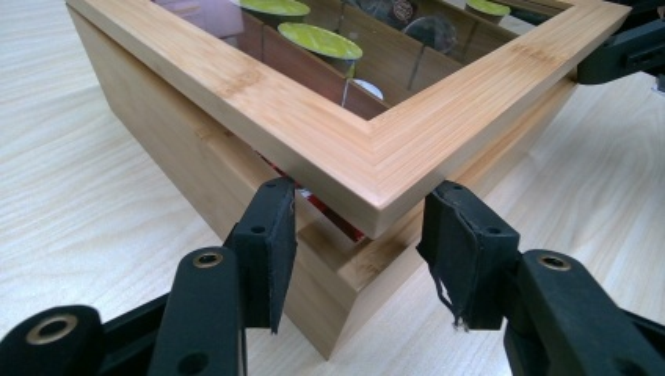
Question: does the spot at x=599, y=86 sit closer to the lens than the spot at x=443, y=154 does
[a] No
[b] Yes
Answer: a

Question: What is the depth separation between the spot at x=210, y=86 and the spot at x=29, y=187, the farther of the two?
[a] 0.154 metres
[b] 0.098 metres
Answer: b

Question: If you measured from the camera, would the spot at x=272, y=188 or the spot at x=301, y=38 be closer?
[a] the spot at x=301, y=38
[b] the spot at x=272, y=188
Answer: b

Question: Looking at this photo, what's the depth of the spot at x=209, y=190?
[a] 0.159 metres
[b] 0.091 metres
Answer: a

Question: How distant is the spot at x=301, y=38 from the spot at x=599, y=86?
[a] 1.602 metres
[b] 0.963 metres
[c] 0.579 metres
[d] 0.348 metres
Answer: d

